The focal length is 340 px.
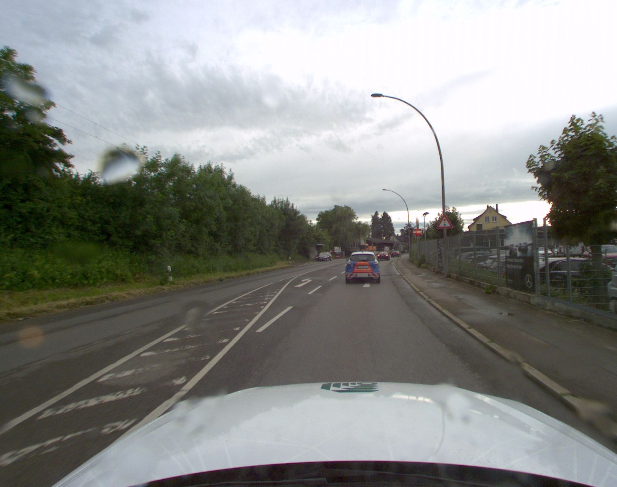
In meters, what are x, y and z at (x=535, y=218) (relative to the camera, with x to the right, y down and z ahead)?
(5.57, -0.59, 7.93)

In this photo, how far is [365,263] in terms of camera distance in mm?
15746

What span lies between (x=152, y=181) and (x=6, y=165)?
22.4ft

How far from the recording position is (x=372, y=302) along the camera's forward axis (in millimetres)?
10255

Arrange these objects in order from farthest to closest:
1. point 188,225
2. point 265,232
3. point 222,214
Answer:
point 265,232 > point 222,214 > point 188,225

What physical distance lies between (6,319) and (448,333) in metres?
10.3

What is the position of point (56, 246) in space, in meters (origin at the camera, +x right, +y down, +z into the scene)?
(-9.73, 0.14, 14.62)

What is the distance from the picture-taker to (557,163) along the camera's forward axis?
9.90m

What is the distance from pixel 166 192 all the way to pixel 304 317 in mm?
14035

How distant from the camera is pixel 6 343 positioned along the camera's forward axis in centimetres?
674

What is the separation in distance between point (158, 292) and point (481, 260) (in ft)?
42.5

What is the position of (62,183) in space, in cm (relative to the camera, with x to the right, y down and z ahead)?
(-1093, -262, 1683)

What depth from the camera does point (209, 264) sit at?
930 inches

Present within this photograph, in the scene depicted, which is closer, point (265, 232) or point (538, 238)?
point (538, 238)

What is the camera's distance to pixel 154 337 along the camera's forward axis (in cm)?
659

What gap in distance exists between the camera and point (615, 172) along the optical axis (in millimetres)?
8463

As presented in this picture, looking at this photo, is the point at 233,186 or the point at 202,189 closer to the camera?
the point at 202,189

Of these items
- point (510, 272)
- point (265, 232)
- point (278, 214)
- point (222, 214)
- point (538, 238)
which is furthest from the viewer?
point (278, 214)

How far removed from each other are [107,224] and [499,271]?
17251 mm

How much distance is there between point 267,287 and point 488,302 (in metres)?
9.15

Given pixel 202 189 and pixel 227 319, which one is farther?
pixel 202 189

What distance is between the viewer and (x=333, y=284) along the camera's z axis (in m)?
16.1

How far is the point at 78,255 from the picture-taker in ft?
49.4
